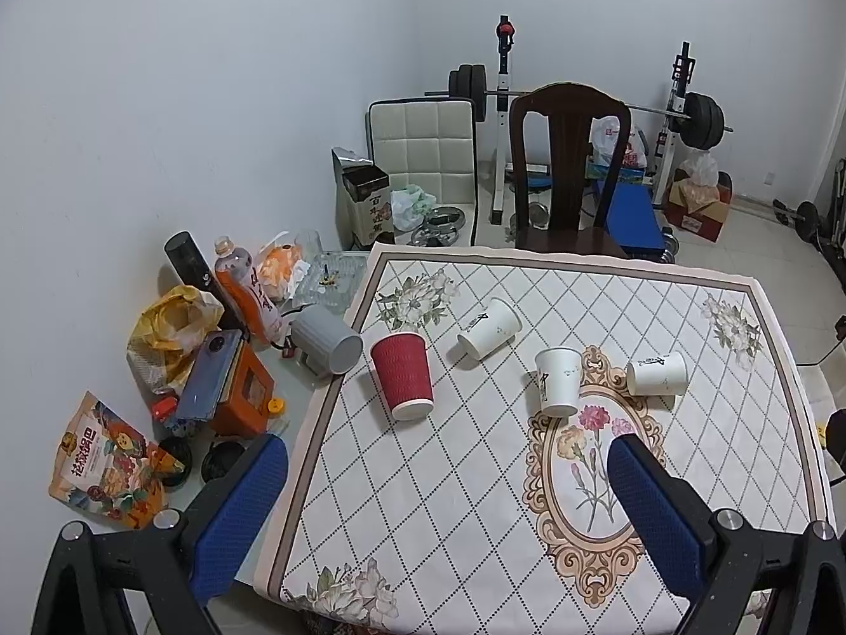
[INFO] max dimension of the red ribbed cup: 133 millimeters
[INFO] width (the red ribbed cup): 81 millimeters
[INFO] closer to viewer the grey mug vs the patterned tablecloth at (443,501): The patterned tablecloth
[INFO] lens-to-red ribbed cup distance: 558 millimeters
